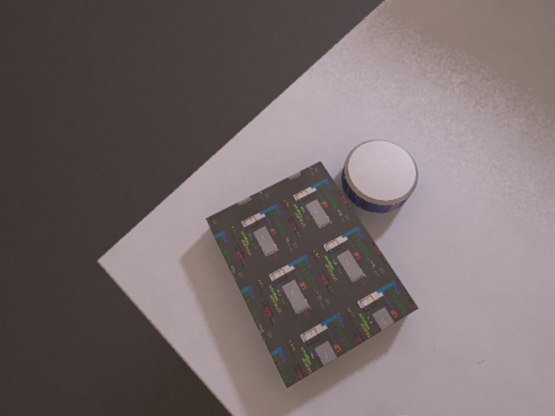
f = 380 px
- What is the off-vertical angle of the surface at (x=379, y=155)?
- 90 degrees
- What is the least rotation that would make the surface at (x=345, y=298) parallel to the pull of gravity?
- 90 degrees
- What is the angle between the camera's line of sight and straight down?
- 21 degrees
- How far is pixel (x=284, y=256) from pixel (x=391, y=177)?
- 0.152 metres
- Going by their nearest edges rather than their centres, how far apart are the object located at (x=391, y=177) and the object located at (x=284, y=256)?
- 0.012 metres
